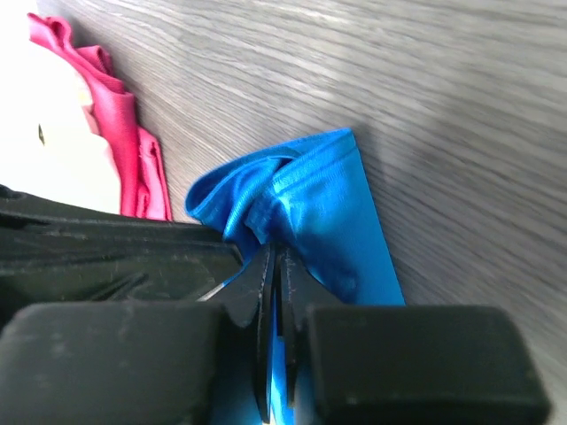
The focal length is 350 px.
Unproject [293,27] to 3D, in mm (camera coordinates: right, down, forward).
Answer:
(3, -65, 122)

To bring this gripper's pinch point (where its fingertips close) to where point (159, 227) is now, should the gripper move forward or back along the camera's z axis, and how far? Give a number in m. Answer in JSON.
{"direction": "back", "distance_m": 0.022}

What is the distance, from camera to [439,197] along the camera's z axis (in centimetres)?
10.0

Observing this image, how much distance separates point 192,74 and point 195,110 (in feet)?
0.060

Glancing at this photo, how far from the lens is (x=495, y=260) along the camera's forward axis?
3.66 inches

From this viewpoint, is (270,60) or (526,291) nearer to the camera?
(526,291)

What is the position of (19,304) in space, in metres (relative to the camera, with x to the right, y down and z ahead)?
(-0.081, 0.028, 0.105)

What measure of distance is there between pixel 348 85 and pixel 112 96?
0.189m

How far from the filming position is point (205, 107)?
0.593 feet

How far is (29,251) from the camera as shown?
0.330ft

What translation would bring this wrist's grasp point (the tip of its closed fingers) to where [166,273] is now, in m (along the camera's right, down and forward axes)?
(-0.040, 0.004, -0.026)

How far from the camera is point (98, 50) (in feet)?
0.847

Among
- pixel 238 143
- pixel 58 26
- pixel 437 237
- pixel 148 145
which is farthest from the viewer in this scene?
pixel 58 26

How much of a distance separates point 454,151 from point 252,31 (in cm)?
9.3

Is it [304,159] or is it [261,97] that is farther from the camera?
[261,97]

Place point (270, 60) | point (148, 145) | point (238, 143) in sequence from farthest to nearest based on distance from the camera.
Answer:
1. point (148, 145)
2. point (238, 143)
3. point (270, 60)

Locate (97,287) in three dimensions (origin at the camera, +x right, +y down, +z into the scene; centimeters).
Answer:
(-6.2, 2.5, 11.5)

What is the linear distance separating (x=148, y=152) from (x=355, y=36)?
0.584ft

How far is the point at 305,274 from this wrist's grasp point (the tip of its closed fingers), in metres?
0.045

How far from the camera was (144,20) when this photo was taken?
0.204 metres

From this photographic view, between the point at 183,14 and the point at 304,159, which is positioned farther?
the point at 183,14

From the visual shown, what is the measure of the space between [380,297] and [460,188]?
0.045 meters

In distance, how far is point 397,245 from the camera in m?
0.116

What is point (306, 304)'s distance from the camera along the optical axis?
0.083 m

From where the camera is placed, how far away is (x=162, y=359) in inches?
1.29

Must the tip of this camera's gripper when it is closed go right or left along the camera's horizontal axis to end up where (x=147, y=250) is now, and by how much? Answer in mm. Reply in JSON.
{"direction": "left", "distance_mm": 44}

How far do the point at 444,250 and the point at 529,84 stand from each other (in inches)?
1.92
